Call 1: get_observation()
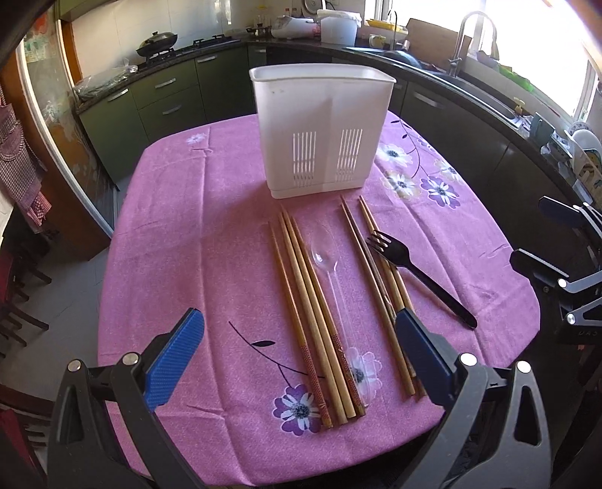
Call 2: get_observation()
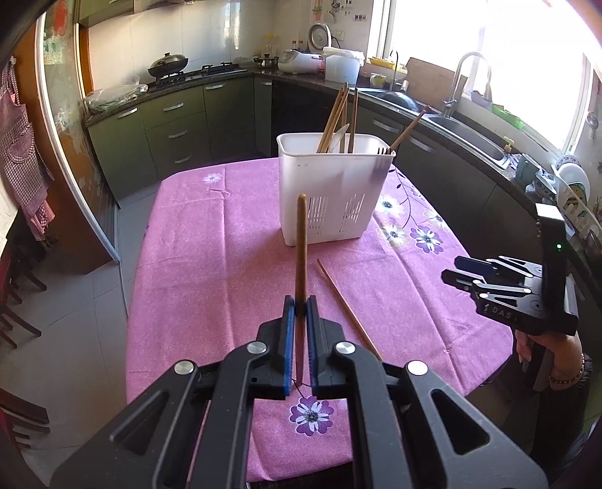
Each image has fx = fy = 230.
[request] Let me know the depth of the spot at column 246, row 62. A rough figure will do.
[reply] 1558 mm.
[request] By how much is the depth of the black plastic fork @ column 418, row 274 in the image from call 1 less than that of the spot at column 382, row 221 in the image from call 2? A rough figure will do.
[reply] 183 mm.
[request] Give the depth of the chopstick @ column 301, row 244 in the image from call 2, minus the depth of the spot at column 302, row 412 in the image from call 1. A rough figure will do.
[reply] -24 mm.
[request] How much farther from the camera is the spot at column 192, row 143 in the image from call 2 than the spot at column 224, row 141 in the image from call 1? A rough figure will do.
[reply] 1134 mm.
